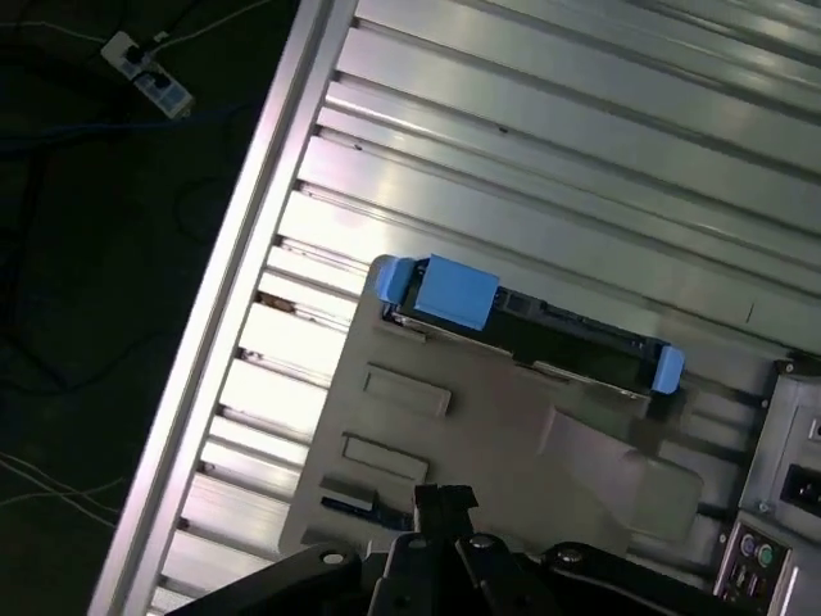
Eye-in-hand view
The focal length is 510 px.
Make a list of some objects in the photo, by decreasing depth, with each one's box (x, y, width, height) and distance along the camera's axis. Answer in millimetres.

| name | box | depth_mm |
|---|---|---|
| white power strip | [100, 31, 95, 88] | 1152 |
| gray metal tray | [280, 291, 423, 263] | 330 |

